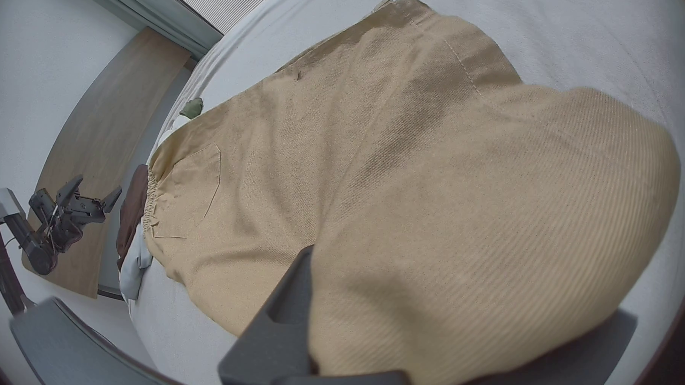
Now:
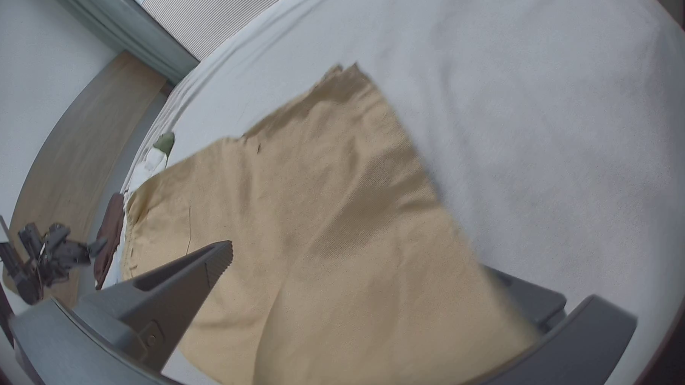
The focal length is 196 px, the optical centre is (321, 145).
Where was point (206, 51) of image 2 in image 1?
[232, 24]
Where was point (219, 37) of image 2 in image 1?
[244, 10]
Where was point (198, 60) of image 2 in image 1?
[223, 33]
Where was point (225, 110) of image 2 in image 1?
[259, 63]
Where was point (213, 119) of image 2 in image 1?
[246, 74]
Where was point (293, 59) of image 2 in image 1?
[336, 5]
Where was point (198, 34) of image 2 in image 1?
[222, 8]
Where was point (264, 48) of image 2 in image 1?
[298, 5]
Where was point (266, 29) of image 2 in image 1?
out of view
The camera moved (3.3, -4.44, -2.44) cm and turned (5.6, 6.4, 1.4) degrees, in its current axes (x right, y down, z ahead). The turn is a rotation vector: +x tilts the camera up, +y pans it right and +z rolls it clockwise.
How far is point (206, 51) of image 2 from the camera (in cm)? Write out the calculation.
Same point in image 1: (232, 24)
Lens distortion: too large to triangulate
Depth ≈ 112.4 cm
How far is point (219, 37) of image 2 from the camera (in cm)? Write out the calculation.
Same point in image 1: (244, 10)
Lens distortion: too large to triangulate
Depth ≈ 107.4 cm
